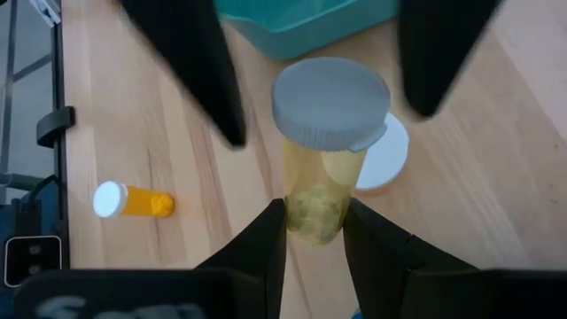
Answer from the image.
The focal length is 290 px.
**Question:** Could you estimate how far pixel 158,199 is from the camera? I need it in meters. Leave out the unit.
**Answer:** 0.245

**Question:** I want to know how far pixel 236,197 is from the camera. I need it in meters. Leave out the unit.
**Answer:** 0.240

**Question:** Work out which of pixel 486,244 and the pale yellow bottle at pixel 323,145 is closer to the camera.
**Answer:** pale yellow bottle at pixel 323,145

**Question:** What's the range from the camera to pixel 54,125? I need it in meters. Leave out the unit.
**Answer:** 0.327

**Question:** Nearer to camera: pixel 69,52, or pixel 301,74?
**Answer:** pixel 301,74

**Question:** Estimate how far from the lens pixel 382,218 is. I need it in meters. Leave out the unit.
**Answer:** 0.087

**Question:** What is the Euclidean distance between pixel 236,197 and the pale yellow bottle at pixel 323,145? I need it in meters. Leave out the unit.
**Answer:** 0.191

